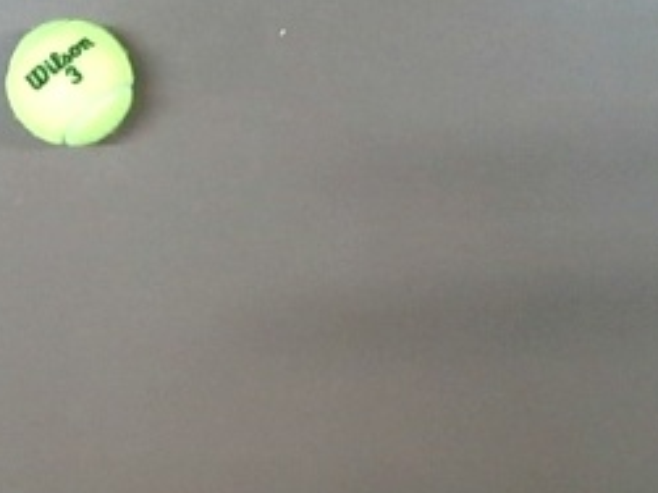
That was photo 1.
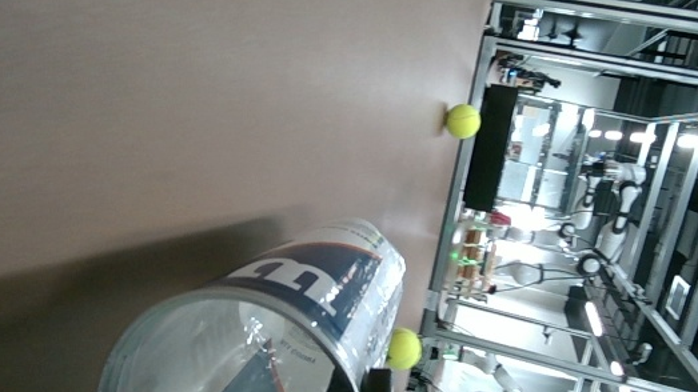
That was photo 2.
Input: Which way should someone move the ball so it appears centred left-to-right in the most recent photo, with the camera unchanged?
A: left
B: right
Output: A
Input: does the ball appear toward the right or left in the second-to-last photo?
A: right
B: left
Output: B
